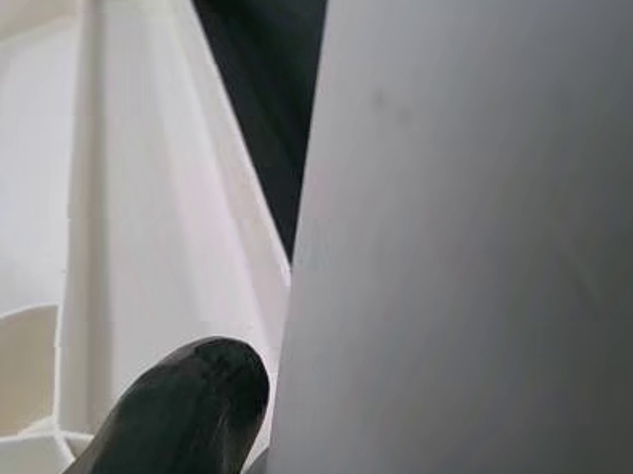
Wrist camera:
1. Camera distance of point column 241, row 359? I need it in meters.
Maybe 0.085 metres.
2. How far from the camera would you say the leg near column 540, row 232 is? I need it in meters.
Around 0.049 metres.
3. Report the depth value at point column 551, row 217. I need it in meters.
Looks like 0.048 metres.
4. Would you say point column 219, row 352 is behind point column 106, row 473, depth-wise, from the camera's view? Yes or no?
yes
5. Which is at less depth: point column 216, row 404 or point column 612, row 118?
Point column 612, row 118 is nearer.
